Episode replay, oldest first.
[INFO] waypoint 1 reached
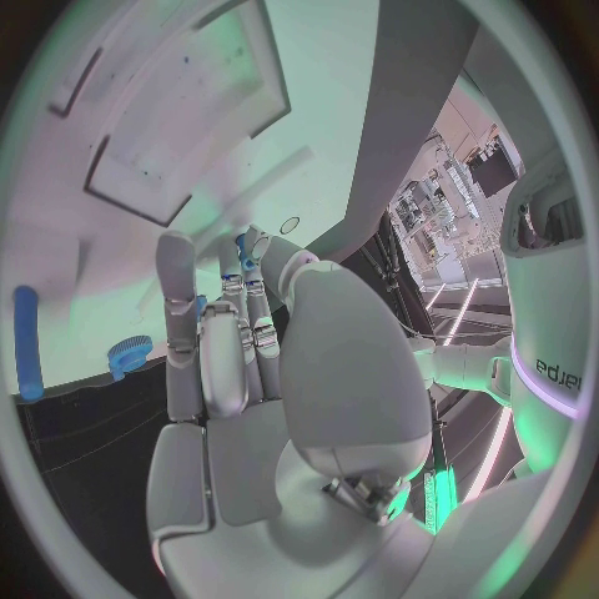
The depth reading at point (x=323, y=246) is 0.318 m.
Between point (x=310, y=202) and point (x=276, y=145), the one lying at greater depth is point (x=310, y=202).
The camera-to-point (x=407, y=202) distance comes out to 2.604 m.
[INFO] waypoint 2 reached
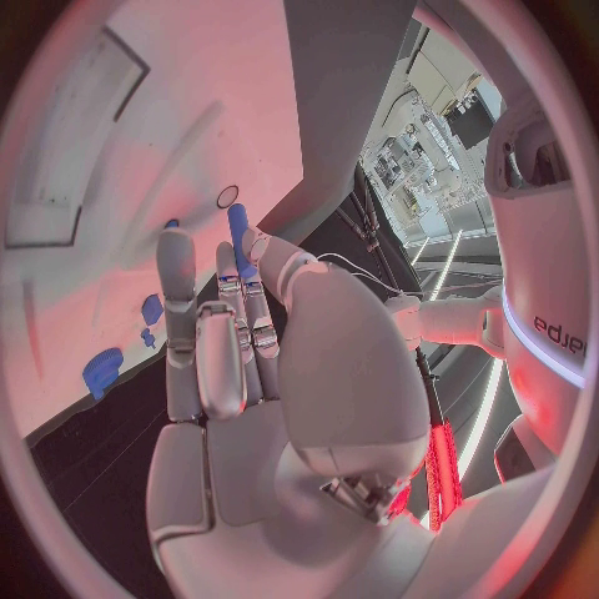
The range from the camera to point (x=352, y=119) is 0.161 m.
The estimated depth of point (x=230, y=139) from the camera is 0.088 m.
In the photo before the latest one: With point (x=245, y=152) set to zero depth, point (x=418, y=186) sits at 2.319 m.
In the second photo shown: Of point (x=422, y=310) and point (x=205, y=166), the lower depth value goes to point (x=205, y=166).
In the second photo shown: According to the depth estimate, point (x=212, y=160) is 0.091 m from the camera.
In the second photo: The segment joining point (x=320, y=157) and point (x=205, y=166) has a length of 0.169 m.
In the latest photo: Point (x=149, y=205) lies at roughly 0.074 m from the camera.
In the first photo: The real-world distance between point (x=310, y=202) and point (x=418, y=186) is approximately 3.631 m.
